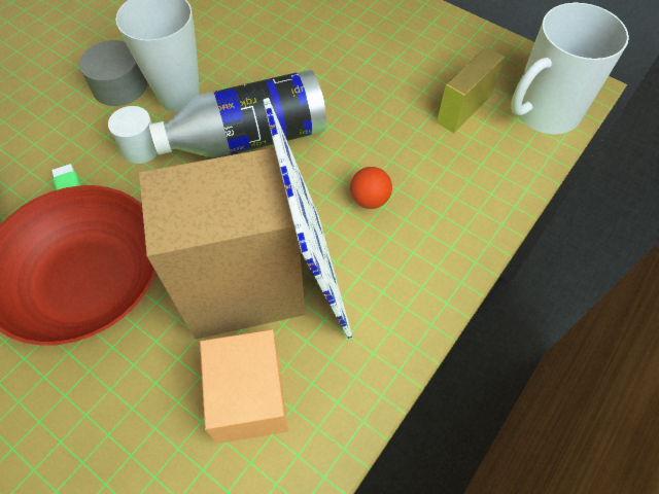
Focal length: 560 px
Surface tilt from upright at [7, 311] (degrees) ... 41
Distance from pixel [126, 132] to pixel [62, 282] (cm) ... 15.2
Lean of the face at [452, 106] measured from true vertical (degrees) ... 0
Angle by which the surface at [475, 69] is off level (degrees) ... 0
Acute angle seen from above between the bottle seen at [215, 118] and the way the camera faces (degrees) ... 71
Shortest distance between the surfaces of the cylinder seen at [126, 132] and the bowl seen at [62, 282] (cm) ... 5.6
